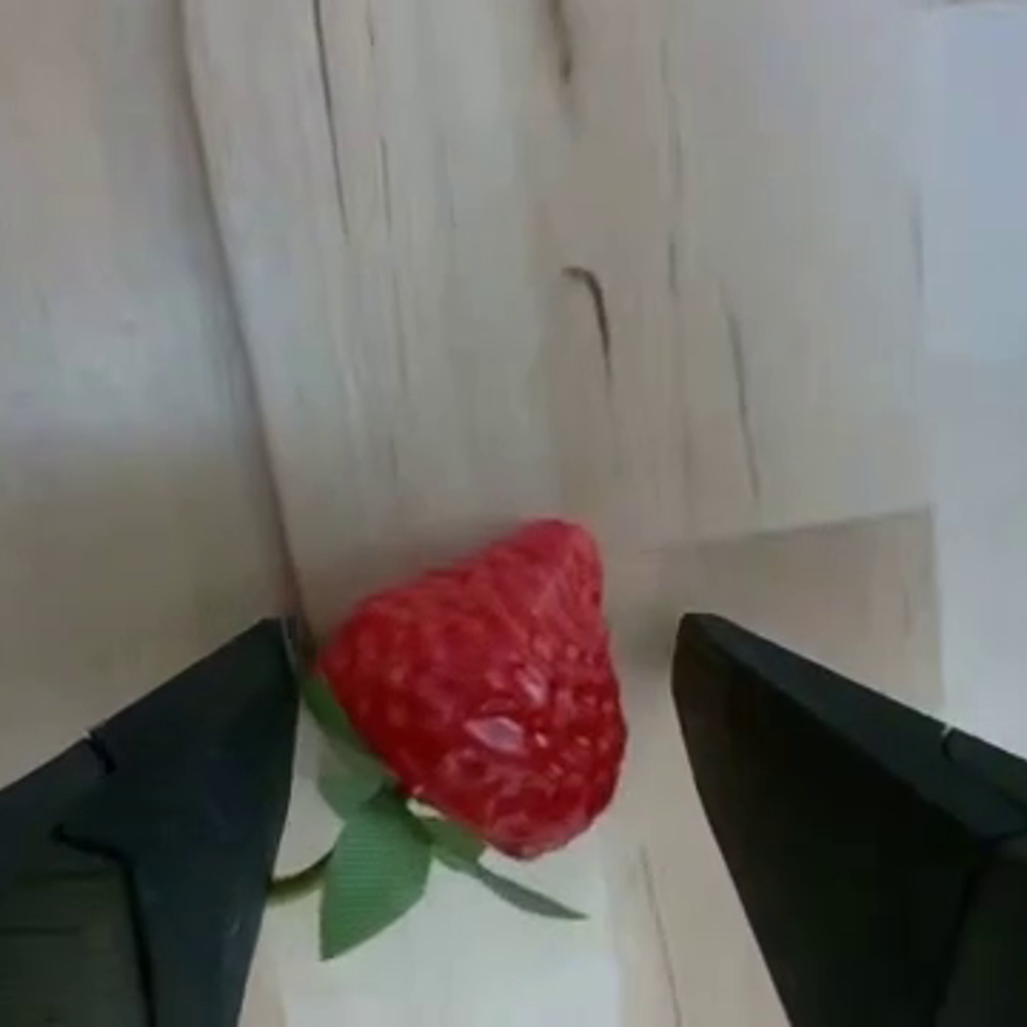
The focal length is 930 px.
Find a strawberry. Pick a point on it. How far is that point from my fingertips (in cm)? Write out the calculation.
Where the fingertips would meet: at (512, 670), depth ≈ 10.9 cm
Strawberry: at (466, 668), depth ≈ 9.4 cm
Forward = object depth - fingertip depth = 9.4 - 10.9 = -1.5 cm
Right of the fingertips ≈ -0.6 cm
Down from the fingertips ≈ -0.3 cm
Total distance = sqrt(forward^2 + right^2 + down^2) = sqrt((-1.5)^2 + (-0.6)^2 + (-0.3)^2) = 1.6 cm
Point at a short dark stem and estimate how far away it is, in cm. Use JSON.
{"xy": [295, 885], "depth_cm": 11.5}
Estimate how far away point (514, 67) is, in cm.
9.9
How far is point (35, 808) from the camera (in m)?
0.063
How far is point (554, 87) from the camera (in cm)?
10.0
